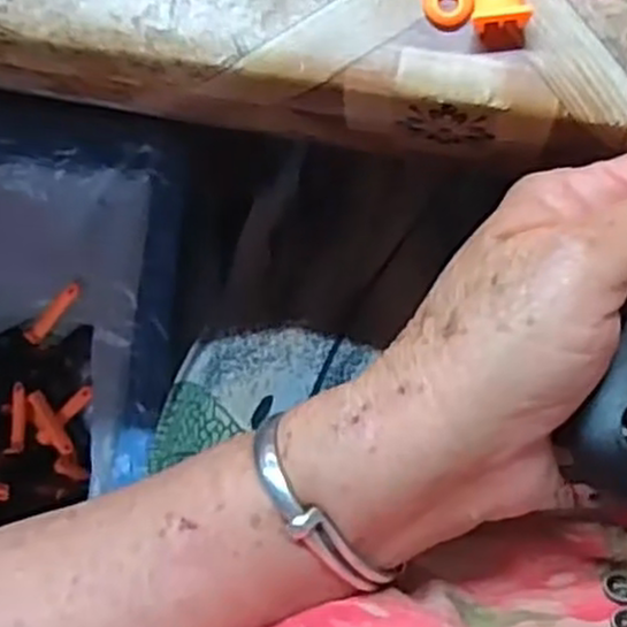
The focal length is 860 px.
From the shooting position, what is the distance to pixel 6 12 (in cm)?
26.8

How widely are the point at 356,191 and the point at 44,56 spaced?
16.2 cm

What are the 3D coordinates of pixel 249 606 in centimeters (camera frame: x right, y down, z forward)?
(-1.6, 7.7, 22.9)

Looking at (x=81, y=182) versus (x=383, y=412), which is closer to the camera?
(x=383, y=412)

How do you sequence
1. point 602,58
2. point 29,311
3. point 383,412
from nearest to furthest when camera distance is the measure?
point 383,412 < point 602,58 < point 29,311

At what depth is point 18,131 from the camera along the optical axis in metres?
0.561

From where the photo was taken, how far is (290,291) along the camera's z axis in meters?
0.401

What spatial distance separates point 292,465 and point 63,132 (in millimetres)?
402

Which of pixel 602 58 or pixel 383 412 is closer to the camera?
pixel 383 412

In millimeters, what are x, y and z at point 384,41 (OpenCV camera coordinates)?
(22, -81, 252)

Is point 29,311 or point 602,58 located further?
point 29,311

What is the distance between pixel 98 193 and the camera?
571mm

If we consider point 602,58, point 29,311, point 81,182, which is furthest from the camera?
point 29,311

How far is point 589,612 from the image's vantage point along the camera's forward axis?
0.260 metres

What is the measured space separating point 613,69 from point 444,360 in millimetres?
104

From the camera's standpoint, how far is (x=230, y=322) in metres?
0.423

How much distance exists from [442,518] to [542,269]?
0.234 feet

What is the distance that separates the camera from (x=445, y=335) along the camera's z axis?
214 millimetres

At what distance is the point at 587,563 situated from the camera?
27.9 centimetres

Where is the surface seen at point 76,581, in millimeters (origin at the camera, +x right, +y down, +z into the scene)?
(-61, 70, 233)

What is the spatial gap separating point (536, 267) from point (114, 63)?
0.148m

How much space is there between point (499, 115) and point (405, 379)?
8.9 cm

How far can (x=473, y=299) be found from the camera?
0.214 m
